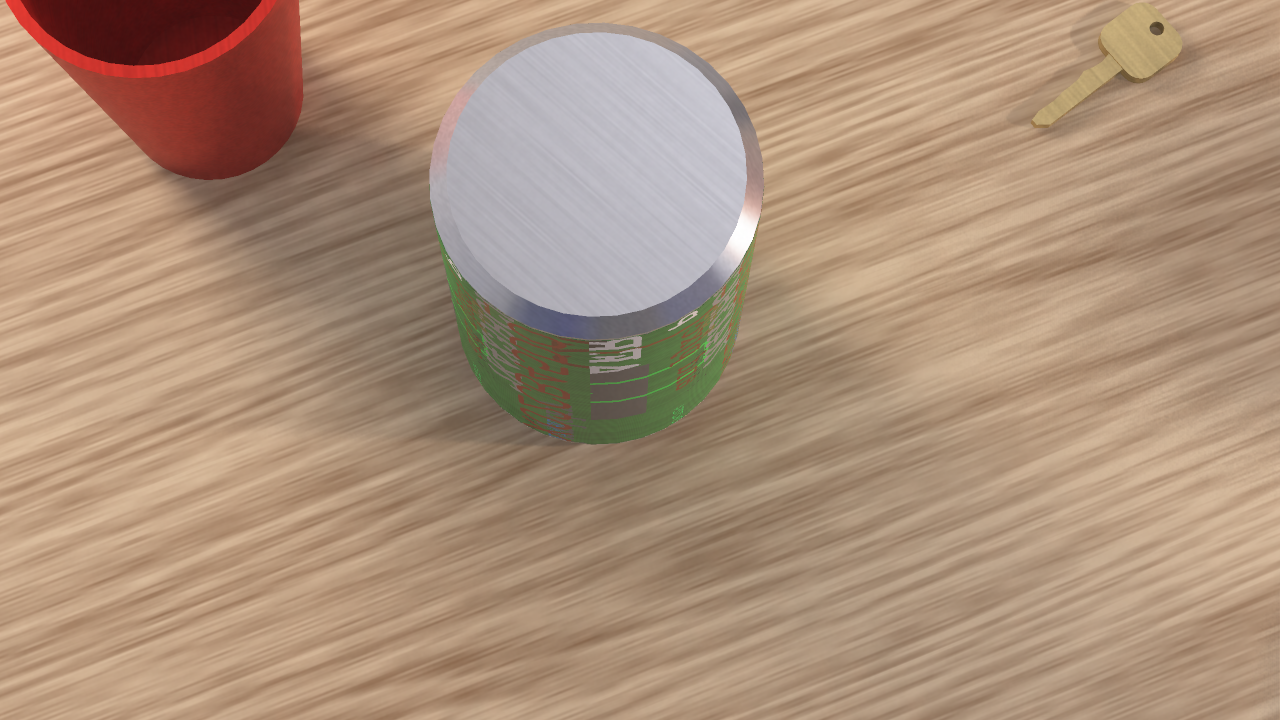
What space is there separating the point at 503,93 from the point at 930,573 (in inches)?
6.94

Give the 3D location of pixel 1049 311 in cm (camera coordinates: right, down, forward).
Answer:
(10.8, -1.3, 63.5)

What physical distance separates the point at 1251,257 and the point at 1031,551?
10.1 cm

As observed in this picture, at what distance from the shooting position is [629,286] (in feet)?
1.706

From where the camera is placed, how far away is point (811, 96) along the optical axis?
0.650 metres

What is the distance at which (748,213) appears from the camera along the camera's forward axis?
0.526 m

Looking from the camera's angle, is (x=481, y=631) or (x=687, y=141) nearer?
(x=687, y=141)

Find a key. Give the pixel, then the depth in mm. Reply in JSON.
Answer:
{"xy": [1122, 56], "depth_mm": 650}

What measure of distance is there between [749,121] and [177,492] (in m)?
0.188

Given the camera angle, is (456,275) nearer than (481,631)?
Yes

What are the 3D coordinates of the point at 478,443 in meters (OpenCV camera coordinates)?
(-0.042, 0.022, 0.623)

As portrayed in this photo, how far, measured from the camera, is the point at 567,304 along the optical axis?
0.519 metres

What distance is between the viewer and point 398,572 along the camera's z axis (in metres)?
0.614

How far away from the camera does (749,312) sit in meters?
0.634

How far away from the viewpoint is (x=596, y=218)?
1.719 ft

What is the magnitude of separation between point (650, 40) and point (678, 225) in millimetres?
44

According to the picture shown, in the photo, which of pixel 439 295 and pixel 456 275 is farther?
pixel 439 295

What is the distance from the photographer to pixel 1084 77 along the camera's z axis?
64.9 cm
